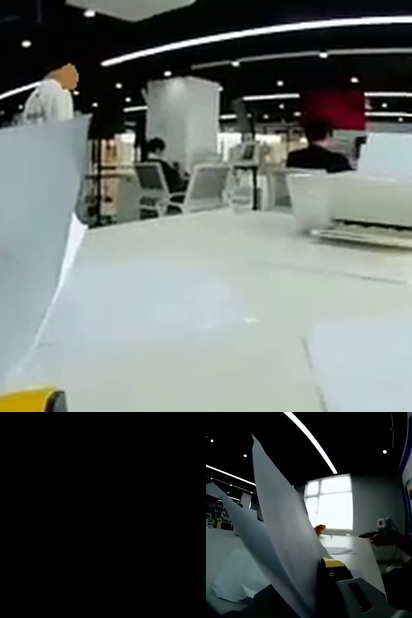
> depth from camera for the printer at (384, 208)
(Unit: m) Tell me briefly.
That's 0.831m.
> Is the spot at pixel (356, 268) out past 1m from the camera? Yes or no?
No
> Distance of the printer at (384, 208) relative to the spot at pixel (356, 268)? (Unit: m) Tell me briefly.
Roughly 0.287m.
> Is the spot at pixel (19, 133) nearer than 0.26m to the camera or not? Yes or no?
No
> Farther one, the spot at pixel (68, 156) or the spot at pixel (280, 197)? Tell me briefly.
Farther: the spot at pixel (280, 197)
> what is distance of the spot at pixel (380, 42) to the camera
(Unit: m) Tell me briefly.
Around 4.468m.
